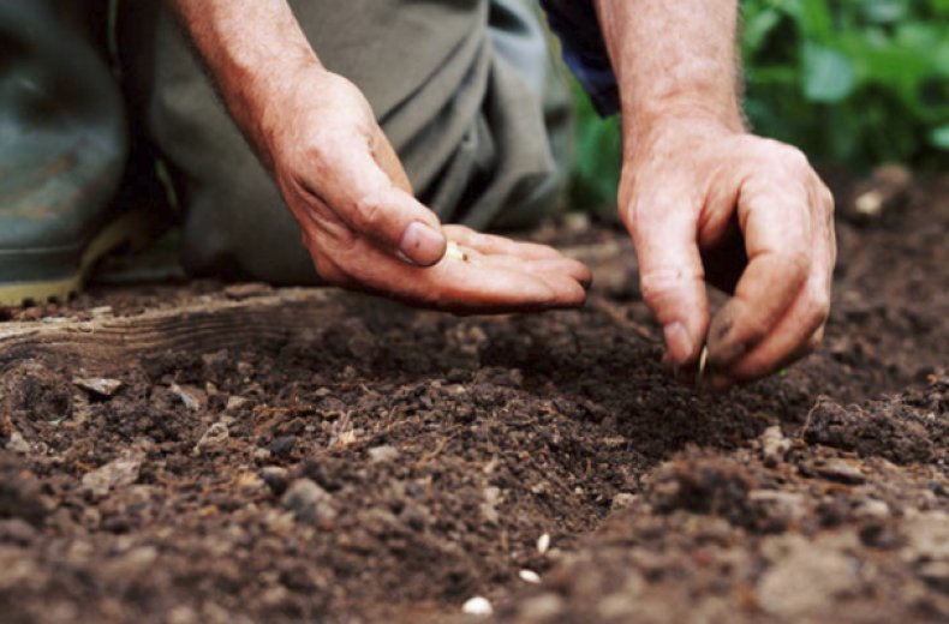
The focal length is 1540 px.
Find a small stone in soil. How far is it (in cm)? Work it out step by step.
Pixel: (113, 474)
Edge pixels: (85, 489), (142, 459)
Span in pixels = √((142 − 85)² + (489 − 459)²) = 64 px
Physical span ≈ 3.0 cm
Distance = focal length × physical span ÷ span in pixels = 1540 × 3.0 ÷ 64 = 72.2 cm
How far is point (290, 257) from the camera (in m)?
1.025
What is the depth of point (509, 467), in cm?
73.6
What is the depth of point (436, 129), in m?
1.049
